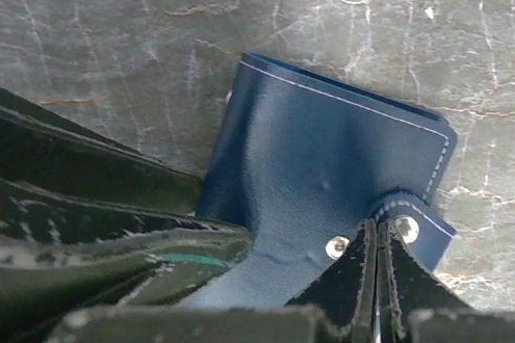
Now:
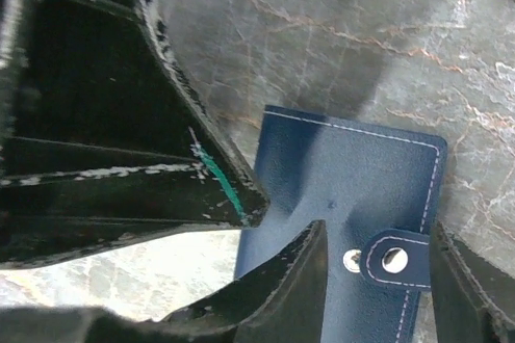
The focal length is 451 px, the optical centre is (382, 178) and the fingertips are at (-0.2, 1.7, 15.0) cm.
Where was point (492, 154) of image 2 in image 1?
[321, 12]
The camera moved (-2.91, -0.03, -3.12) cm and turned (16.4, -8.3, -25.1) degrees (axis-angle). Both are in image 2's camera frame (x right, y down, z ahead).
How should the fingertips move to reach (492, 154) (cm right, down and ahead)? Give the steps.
Match in image 1: (321, 12)
Lens distortion: small
With the camera's turn undone = (321, 12) rotated by (-16.4, 8.3, 25.1) degrees = (431, 149)
Parallax in x = 431 − 492 = -61 px
Pixels from centre = 431 − 382 = 49 px
Depth = (focal length × move right − pixels from centre × move ahead) ÷ parallax = (451 × (-2.91) − 49 × (-3.12)) ÷ (-61) = (-1312.41 − (-152.88)) ÷ (-61) = -1159.53 ÷ (-61) = 19.0 cm
Right of the camera = (x − centre x) × depth ÷ focal length = (492 − 382) × 19.0 ÷ 451 = 4.6 cm
Down from the camera = (y − centre y) × depth ÷ focal length = (154 − 178) × 19.0 ÷ 451 = -1.0 cm
From the fingertips = (right, down, depth) − fingertips = (4.6, -1.0, 19.0) − (-0.2, 1.7, 15.0) = (4.8, -2.7, 4.0) cm
Between the fingers? no
